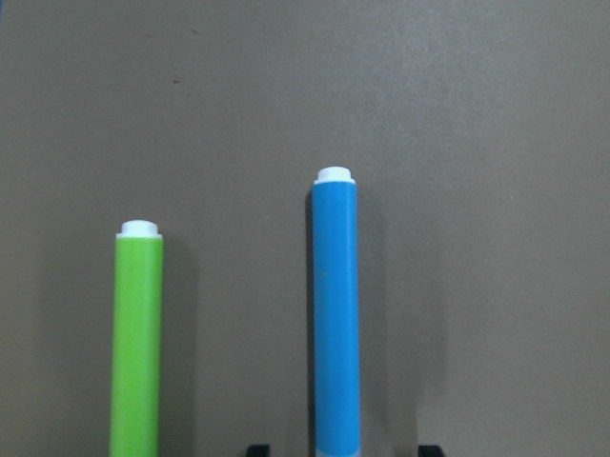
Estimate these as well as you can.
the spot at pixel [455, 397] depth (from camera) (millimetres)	161
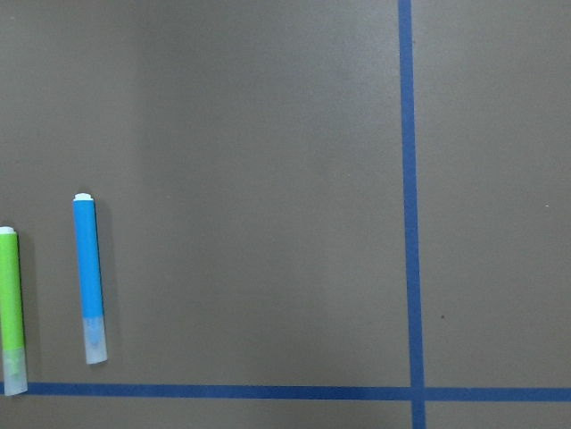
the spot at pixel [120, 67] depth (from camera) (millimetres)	349
